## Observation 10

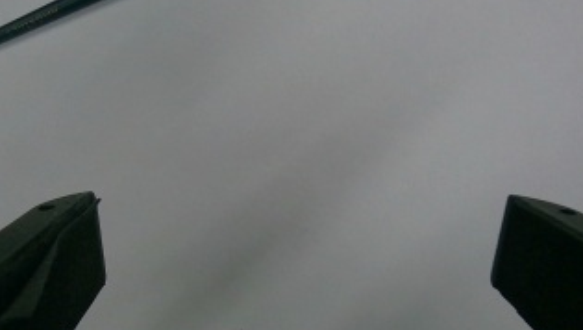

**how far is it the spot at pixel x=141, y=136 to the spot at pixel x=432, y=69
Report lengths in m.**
0.131 m.

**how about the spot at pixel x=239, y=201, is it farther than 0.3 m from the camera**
No.

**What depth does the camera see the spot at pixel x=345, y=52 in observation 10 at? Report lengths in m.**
0.182 m.

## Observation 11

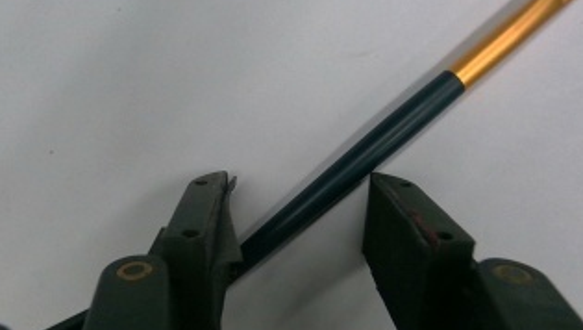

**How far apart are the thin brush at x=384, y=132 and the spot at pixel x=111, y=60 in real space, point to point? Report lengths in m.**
0.071 m.

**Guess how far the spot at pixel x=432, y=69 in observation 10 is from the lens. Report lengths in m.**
0.186 m.

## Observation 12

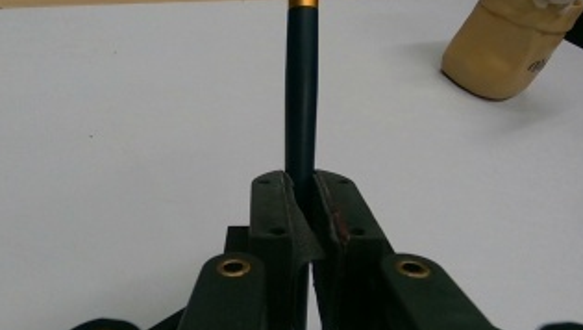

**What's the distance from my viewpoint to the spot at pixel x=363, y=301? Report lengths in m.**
0.078 m.

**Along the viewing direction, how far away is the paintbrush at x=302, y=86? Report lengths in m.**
0.088 m.

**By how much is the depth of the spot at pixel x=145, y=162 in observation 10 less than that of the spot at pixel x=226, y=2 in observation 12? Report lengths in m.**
0.208 m.

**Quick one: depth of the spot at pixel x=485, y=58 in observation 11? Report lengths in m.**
0.106 m.

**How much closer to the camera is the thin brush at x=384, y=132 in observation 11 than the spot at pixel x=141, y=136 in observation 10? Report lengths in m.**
0.066 m.

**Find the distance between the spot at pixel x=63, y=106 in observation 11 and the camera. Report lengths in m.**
0.100 m.

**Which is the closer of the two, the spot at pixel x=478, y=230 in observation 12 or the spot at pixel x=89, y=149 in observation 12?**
The spot at pixel x=89, y=149 in observation 12.

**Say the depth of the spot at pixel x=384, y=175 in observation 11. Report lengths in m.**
0.105 m.

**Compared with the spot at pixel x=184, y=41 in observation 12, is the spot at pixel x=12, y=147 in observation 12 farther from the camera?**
No.

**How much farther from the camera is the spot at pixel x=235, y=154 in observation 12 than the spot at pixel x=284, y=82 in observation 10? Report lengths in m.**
0.042 m.

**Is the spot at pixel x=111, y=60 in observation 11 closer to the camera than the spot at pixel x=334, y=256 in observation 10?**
Yes.

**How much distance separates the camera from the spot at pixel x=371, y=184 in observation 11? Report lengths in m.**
0.103 m.

